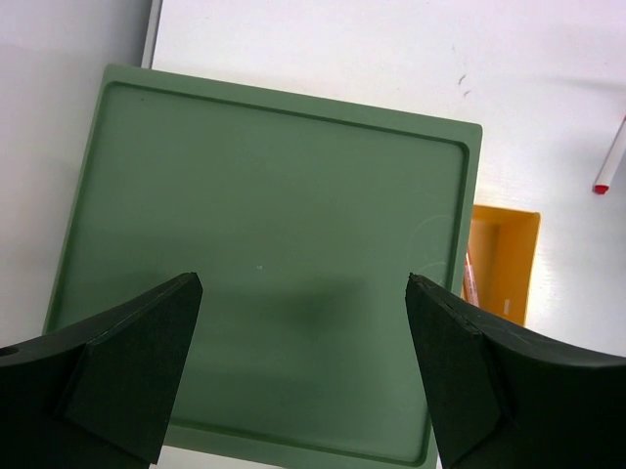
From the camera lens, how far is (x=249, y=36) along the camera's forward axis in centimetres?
43.5

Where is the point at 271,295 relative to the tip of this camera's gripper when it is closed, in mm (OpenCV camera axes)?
(-16, 12, 41)

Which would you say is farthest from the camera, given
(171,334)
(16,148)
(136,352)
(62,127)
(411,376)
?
(62,127)

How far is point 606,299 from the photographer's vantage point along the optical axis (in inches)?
15.95

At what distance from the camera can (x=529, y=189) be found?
0.42 m

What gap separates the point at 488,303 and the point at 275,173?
1.015 feet

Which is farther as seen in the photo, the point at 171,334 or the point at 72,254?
the point at 72,254

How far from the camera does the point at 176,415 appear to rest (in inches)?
7.24

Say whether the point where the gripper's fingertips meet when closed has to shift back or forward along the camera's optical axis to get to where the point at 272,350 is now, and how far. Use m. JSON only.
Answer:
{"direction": "forward", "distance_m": 0.038}

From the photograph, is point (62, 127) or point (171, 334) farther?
point (62, 127)

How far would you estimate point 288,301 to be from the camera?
0.19 m

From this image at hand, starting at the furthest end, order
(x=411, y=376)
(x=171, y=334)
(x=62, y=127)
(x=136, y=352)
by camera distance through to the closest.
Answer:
(x=62, y=127), (x=411, y=376), (x=171, y=334), (x=136, y=352)

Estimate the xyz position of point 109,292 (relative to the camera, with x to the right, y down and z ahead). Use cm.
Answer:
(-10.2, 2.9, 18.8)

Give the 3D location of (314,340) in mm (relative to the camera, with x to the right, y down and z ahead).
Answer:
(-1, 52, 188)

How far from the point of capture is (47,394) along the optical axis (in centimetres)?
6.6

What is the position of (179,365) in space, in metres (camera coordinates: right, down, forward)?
(-0.047, 0.045, 0.129)

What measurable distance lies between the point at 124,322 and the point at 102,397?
0.02 m

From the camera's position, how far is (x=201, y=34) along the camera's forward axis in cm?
43.6

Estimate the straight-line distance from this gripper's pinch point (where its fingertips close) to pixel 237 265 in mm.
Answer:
53

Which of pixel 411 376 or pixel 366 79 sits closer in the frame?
pixel 411 376

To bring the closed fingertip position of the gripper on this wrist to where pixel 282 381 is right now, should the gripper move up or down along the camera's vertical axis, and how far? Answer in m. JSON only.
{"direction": "down", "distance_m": 0.053}

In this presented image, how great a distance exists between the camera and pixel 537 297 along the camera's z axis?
40.5 cm

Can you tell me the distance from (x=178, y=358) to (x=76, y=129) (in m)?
0.42

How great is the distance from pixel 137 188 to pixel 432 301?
0.505ft

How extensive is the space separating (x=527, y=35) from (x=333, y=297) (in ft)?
1.40

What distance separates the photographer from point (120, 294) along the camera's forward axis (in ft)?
0.62

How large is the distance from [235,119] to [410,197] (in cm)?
9.8
